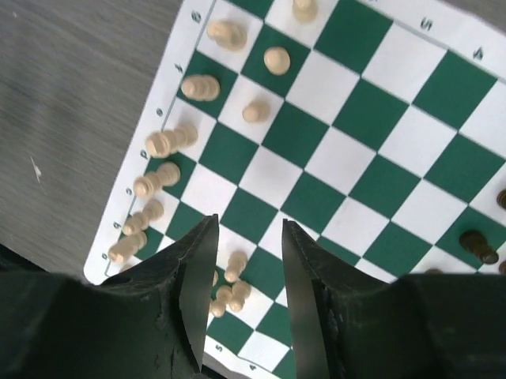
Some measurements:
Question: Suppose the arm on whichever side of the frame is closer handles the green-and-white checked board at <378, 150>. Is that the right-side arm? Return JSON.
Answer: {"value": "yes"}

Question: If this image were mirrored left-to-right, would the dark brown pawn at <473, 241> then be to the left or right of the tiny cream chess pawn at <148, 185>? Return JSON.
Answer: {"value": "left"}

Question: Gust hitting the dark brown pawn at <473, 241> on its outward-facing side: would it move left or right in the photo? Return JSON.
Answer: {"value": "left"}

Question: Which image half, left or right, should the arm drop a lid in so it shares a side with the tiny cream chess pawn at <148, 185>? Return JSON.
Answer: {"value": "left"}

